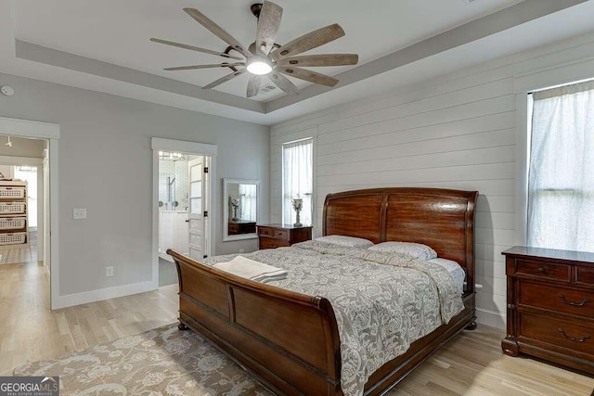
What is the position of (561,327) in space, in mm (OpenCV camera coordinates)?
(2068, 1014, 2410)

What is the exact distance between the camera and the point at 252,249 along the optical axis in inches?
229

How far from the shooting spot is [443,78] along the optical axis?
3.56 metres

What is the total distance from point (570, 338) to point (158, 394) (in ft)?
10.1

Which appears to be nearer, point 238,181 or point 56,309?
point 56,309

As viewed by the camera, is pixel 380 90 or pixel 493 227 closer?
pixel 493 227

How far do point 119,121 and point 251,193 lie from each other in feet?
7.83

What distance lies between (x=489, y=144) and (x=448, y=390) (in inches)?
93.7

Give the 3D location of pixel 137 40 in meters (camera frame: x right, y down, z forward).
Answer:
(-1.61, -1.59, 3.12)

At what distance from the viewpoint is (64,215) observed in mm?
3844

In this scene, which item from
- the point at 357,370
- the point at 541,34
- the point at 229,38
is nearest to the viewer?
the point at 357,370

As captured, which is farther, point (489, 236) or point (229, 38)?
point (489, 236)

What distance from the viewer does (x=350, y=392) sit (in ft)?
5.36

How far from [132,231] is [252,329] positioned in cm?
301

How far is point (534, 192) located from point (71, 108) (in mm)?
5314

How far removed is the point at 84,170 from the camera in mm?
3992

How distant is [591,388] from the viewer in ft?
7.16

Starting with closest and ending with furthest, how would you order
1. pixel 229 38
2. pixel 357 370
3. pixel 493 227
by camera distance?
pixel 357 370, pixel 229 38, pixel 493 227

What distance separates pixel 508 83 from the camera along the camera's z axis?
310 cm

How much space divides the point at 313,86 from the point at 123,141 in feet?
9.00

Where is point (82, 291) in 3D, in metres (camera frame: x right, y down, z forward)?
(-2.76, 1.20, 3.96)

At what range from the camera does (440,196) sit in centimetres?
342

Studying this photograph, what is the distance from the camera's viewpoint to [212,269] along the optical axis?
8.02ft
